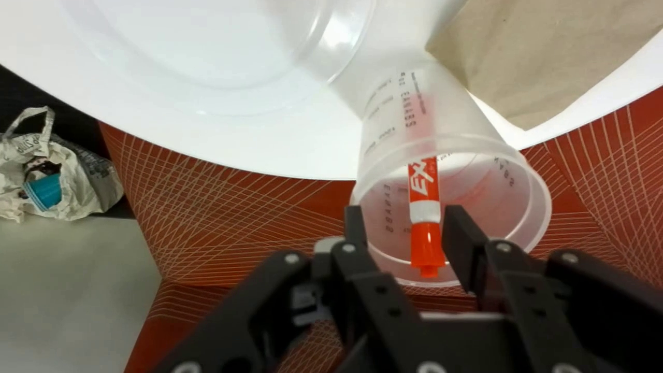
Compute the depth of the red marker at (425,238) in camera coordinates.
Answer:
18.5 centimeters
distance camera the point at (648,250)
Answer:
76.9 centimeters
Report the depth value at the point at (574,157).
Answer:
62.2 centimeters
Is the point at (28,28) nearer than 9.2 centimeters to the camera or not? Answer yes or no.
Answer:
no
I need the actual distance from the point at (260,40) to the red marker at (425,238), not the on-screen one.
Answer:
15.0 centimeters
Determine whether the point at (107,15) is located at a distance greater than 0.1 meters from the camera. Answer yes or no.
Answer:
yes
